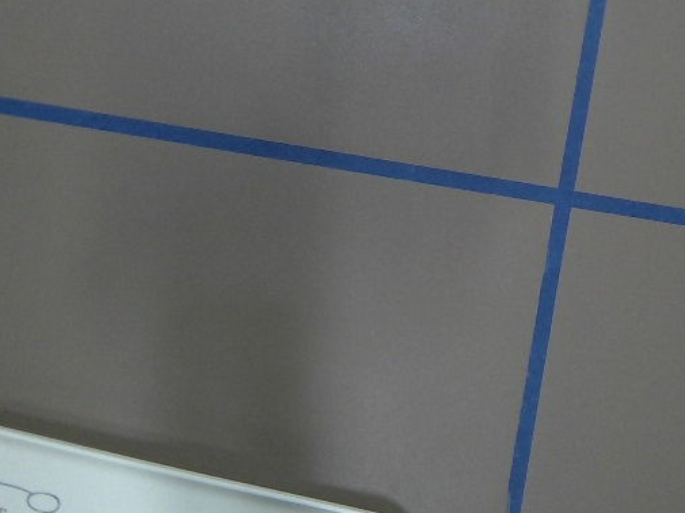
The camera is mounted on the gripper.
How far away from the viewer does the spot at (243,346) sit? (Unit: mm) No need to be exact.
Answer: 377 mm
Less than 800 mm between the lens and the spot at (315,116)? Write 1 for yes and 0 for no.
Answer: 1
how far away is the spot at (540,468) from the camera in this shot
(Unit: mm) No need to be exact.
Answer: 372 mm
